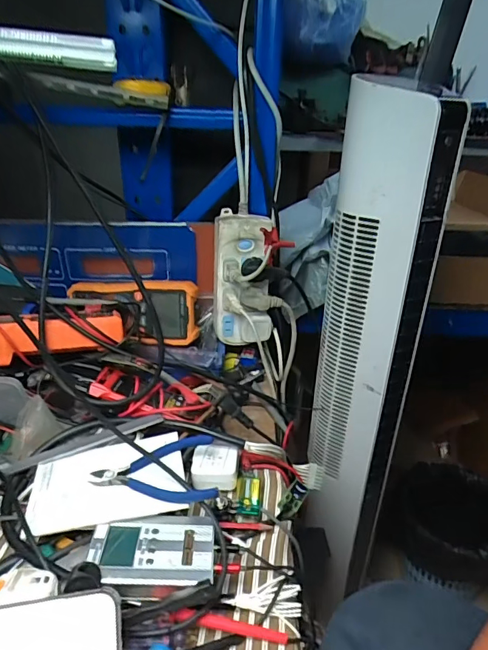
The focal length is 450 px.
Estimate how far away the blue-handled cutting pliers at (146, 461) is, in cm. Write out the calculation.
Edges: (92, 483), (212, 438)
Physical size parallel to the image plane ≈ 12.4 cm
Size in the image = √((212 − 92)² + (483 − 438)²) = 128 px
Distance from the camera = focal length × physical size ÷ size in the image = 450 × 12.4 ÷ 128 = 43.6 cm
